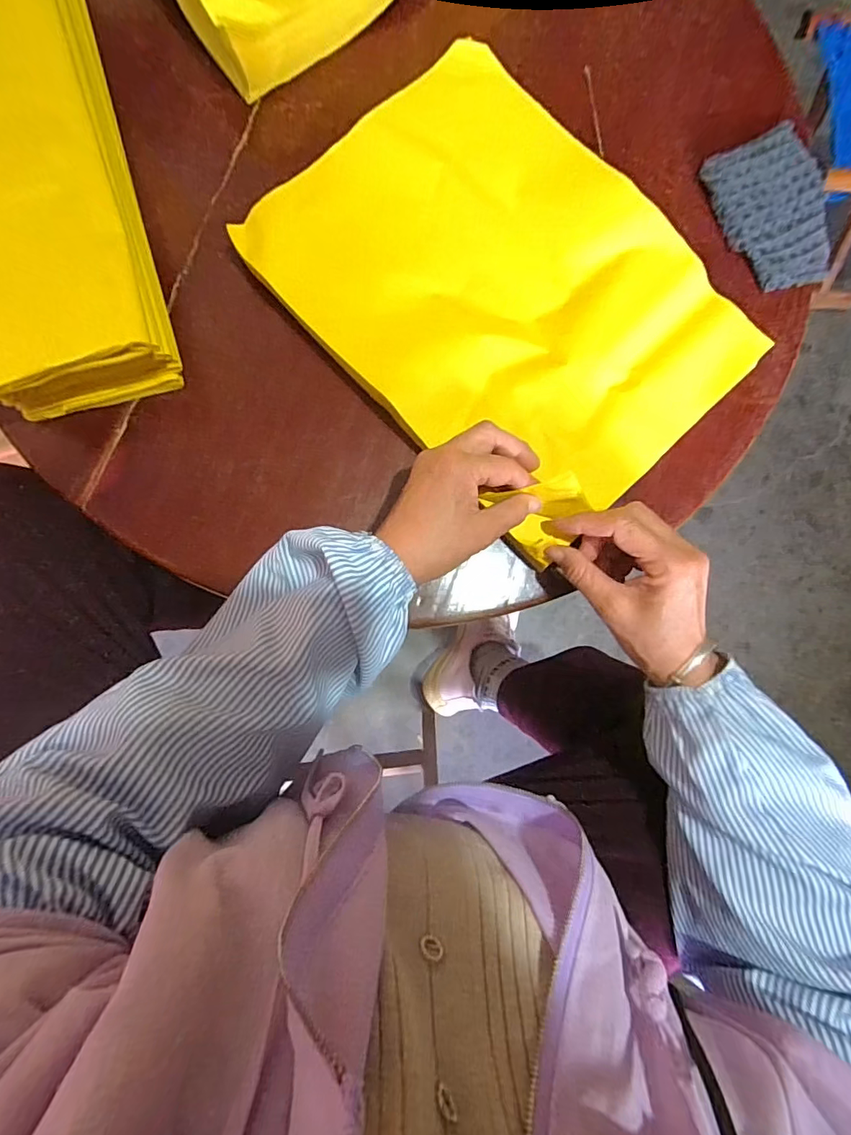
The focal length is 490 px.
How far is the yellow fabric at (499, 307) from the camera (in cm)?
37.9
